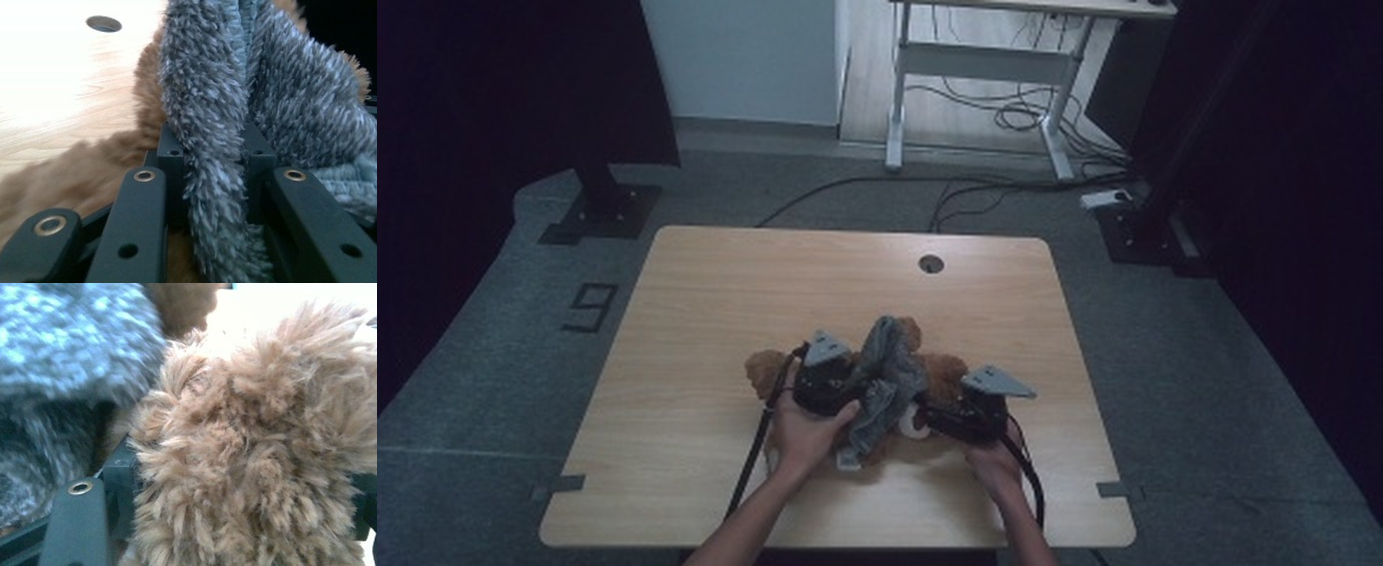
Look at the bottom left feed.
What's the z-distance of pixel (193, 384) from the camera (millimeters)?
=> About 70 mm.
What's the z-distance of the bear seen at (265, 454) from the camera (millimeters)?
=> About 61 mm.
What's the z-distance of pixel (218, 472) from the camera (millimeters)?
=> About 62 mm.
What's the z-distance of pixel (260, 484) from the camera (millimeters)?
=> About 60 mm.
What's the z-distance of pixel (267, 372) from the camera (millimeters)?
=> About 62 mm.
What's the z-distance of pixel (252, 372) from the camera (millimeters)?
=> About 63 mm.
